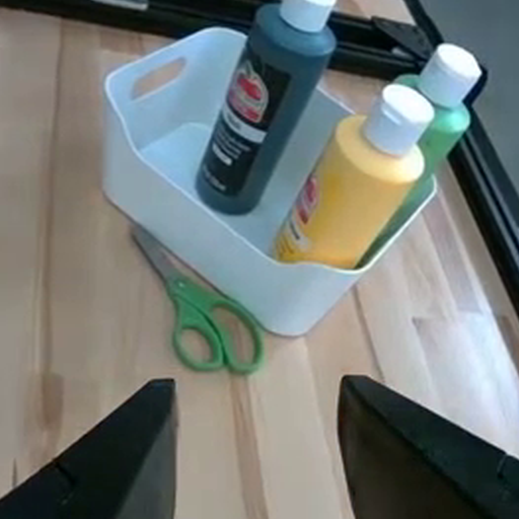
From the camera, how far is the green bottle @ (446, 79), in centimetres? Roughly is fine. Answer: 34 cm from the camera.
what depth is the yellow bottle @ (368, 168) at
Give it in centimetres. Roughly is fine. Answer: 31 cm, roughly.
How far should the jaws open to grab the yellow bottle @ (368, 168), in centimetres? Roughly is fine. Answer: It measures about 5 cm.
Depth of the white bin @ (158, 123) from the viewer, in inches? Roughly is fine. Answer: It's 18 in away.
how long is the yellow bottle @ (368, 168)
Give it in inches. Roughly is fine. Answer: It measures roughly 4 in.
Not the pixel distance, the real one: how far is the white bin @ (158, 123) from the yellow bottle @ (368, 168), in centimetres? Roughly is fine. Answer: Around 21 cm, point to point.
